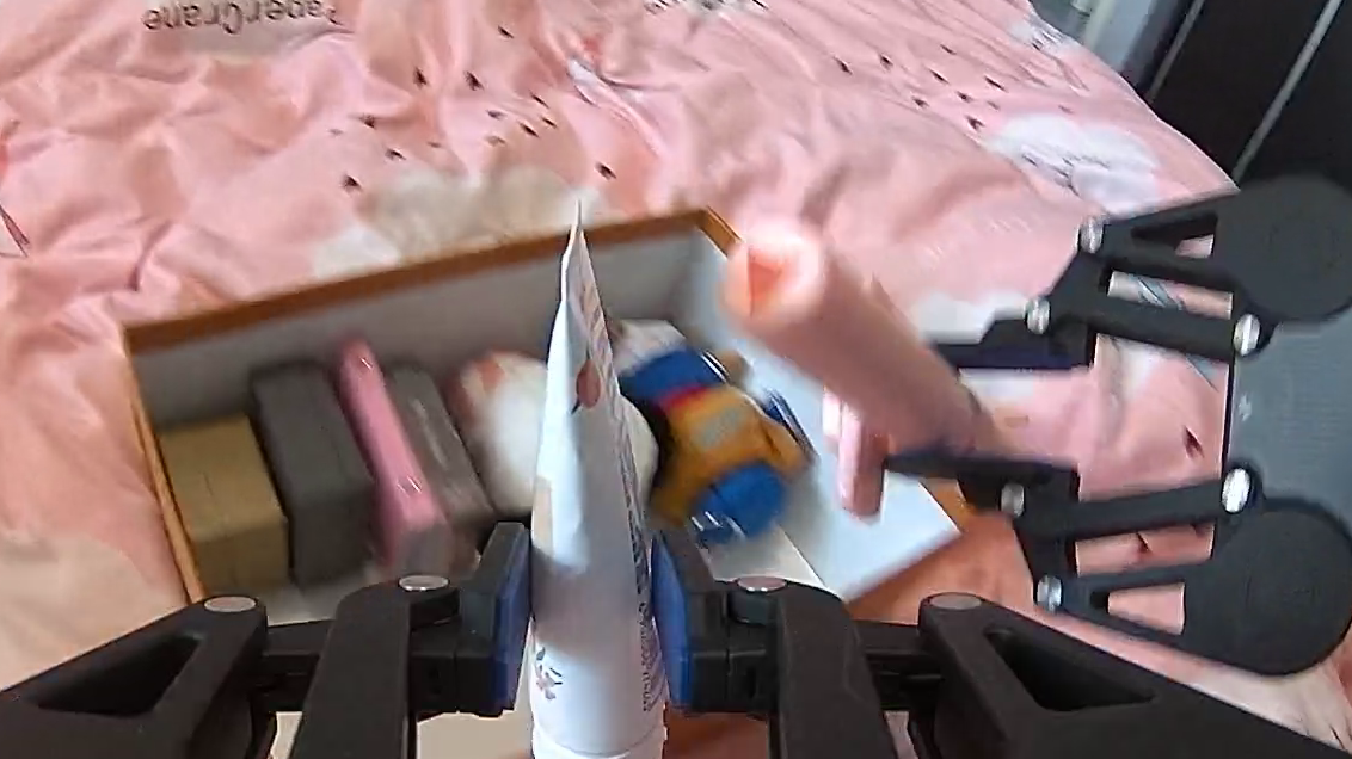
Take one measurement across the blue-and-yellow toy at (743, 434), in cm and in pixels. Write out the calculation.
Actual span ≈ 7.2 cm
Opposite edges: (659, 455), (796, 421)
Span in pixels = sqrt((796 - 659)^2 + (455 - 421)^2) = 141 px
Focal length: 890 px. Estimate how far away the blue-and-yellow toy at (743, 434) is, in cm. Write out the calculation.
Depth = focal length * actual span / span in pixels = 890 * 7.2 / 141 = 45.4 cm
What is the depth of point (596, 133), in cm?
64.6
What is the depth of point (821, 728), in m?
0.070
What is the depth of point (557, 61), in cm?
70.7
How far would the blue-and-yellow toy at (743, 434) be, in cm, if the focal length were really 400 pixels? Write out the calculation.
Depth = focal length * actual span / span in pixels = 400 * 7.2 / 141 = 20.4 cm
